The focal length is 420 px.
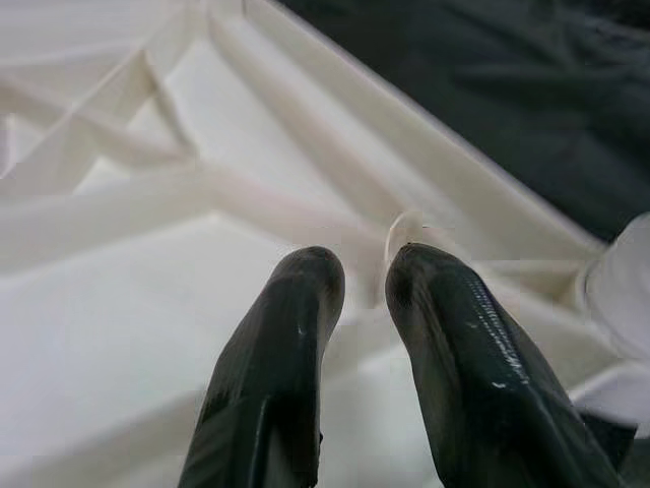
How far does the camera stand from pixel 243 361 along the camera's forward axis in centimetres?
6.2

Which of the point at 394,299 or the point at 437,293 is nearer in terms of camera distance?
the point at 437,293

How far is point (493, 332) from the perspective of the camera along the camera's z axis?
6.1 cm

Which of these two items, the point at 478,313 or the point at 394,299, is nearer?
the point at 478,313

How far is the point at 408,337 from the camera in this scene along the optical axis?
8.3 cm

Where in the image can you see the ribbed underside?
[153, 202]

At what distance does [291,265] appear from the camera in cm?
8.4

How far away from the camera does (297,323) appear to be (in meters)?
0.066

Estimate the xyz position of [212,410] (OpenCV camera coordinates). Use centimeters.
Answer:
(-1.7, 2.4, 5.9)

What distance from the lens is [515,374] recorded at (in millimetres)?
57

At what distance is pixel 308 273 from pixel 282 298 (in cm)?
1.0

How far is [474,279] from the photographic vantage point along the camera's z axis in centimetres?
7.3

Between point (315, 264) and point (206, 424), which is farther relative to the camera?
point (315, 264)

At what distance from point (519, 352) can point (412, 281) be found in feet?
0.081

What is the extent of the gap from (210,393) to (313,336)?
0.018 metres

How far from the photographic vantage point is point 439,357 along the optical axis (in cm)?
6.6

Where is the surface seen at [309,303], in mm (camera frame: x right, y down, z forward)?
(-3, 10, 71)
